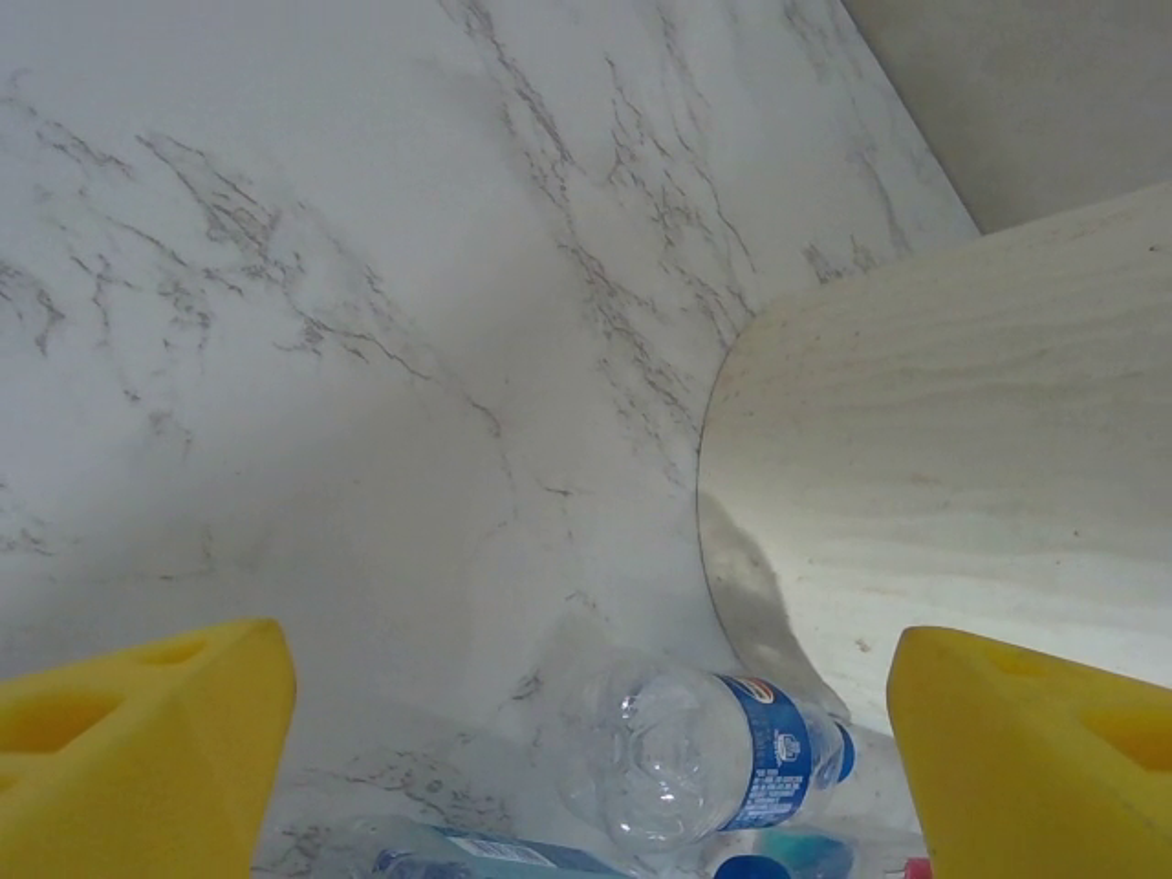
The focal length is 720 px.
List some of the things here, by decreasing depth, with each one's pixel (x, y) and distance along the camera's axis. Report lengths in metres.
clear plastic water bottle: [660, 755]; 0.225 m
beige cylindrical object: [976, 438]; 0.224 m

